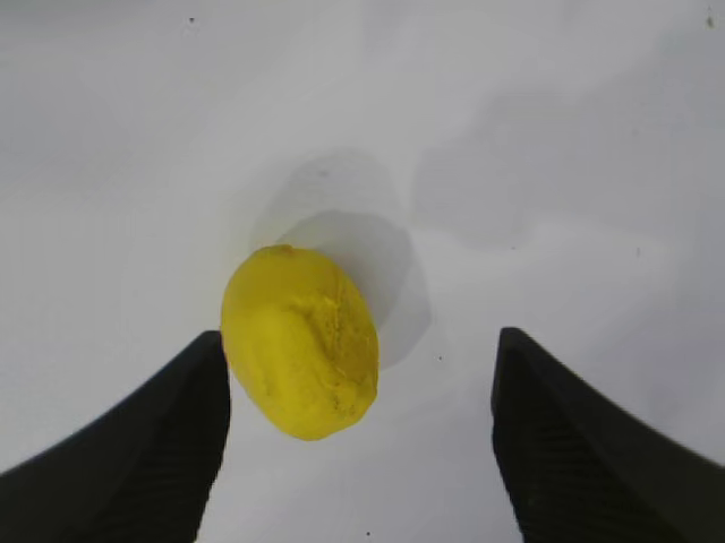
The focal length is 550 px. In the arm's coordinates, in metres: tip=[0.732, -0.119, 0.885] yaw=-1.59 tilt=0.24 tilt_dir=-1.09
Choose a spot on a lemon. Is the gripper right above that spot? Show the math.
Lemon: pixel (298, 328)
Spot straight below the gripper: (308, 254)
Offset right in the image ≈ -0.007 m
Offset up in the image ≈ -0.017 m
Image right, in the arm's axes = (cos(yaw), sin(yaw)) = (cos(-1.59), sin(-1.59)) = (-0.019, -1.000)
Image up, in the arm's axes = (-sin(yaw), cos(yaw)) = (1.000, -0.019)
Move = offset right × image right + offset up × image up = -0.007 × (-0.019, -1.000) + (-0.017) × (1.000, -0.019) = (-0.017, 0.007) m
Goal = tip + move = (0.732, -0.119) + (-0.017, 0.007) = (0.715, -0.112) m
Distance to move = √((-0.017)² + 0.007²) = 0.018 m
Lined up (within 0.02 m)? 0.018 < 0.02, so yes
